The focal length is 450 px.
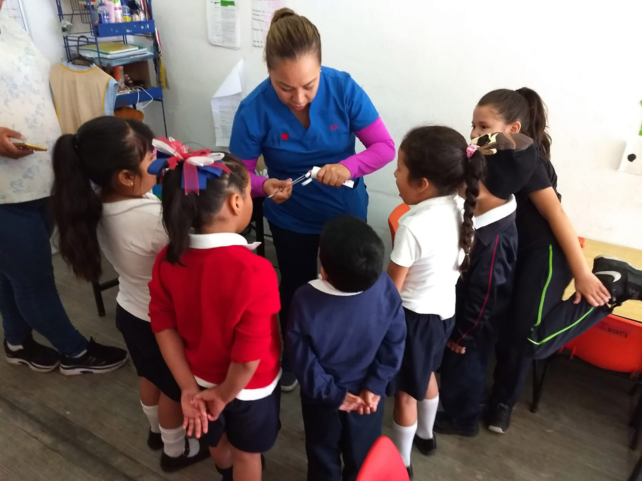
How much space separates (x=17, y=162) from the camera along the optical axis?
1630 mm

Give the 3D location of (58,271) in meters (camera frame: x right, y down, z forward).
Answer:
(-1.64, 0.20, 2.85)

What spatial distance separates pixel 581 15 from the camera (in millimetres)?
1821

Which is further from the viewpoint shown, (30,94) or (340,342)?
(30,94)

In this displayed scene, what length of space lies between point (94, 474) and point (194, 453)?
1.18 feet

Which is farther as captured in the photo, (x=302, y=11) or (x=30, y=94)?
(x=302, y=11)

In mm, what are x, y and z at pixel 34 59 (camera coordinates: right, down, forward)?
(-1040, -658, 1649)

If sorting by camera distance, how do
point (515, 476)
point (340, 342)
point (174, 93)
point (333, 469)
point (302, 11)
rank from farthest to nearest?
1. point (174, 93)
2. point (302, 11)
3. point (515, 476)
4. point (333, 469)
5. point (340, 342)

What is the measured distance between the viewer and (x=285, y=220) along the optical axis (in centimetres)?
174

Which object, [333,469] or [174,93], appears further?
[174,93]

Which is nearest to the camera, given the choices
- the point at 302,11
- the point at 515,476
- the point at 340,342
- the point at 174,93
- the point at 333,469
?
the point at 340,342

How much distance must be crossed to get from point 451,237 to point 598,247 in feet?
3.95

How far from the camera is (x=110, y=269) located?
9.62 ft

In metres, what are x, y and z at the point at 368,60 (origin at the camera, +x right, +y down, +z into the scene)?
(0.25, -0.92, 2.33)

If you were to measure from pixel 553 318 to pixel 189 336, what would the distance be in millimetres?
1160

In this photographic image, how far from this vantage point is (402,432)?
155 cm

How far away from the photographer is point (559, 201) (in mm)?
1496

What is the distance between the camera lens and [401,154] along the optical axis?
1.33 m

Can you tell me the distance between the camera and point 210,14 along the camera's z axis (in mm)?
2691

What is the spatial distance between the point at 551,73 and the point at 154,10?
7.74 feet

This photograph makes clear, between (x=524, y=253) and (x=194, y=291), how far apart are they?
109 cm

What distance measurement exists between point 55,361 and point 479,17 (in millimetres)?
2465

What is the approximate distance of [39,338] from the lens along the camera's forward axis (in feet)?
7.67
